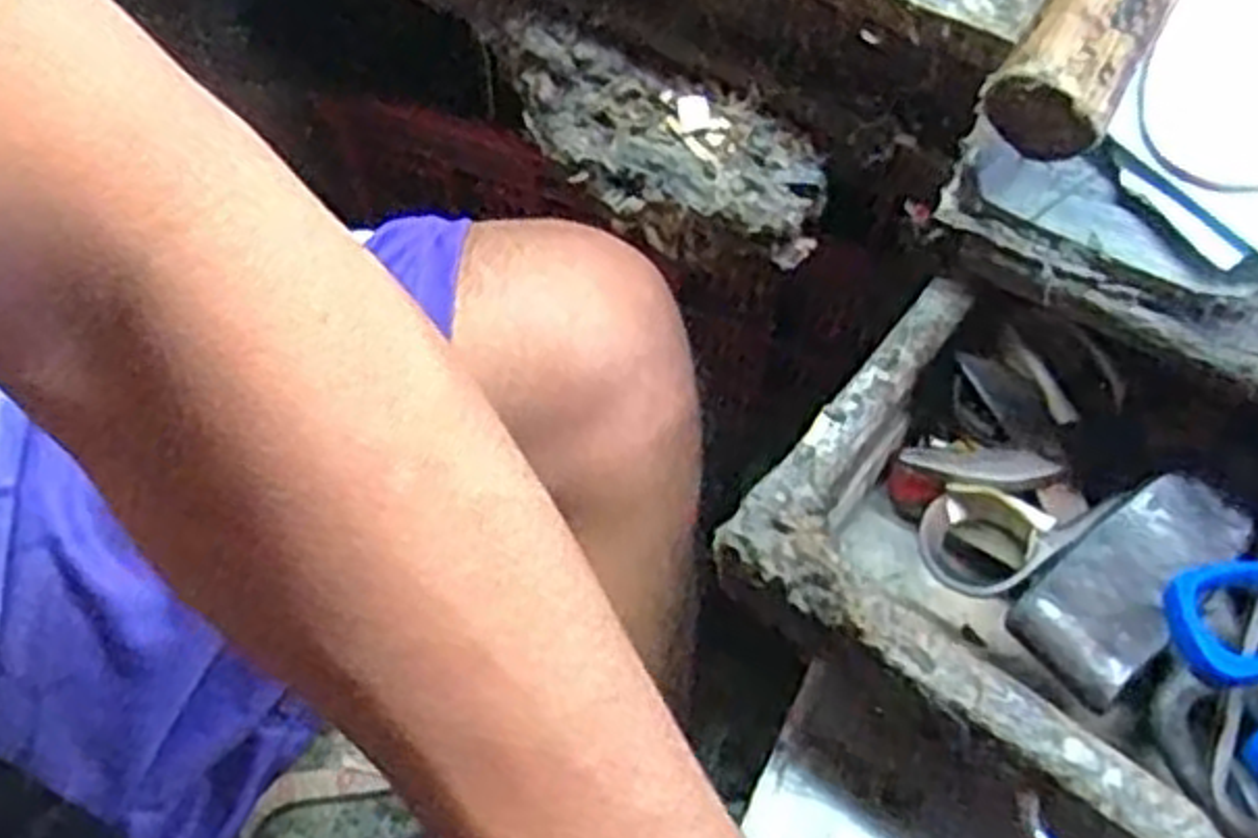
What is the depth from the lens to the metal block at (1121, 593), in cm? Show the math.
Opposite edges: (1213, 488), (1047, 670)
Physical size parallel to the image plane ≈ 8.3 cm
Size in pixels = sqrt((1213 - 1047)^2 + (670 - 488)^2) = 246 px
Focal length ≈ 1220 px
Distance = focal length * physical size / size in pixels = 1220 * 8.3 / 246 = 41.2 cm
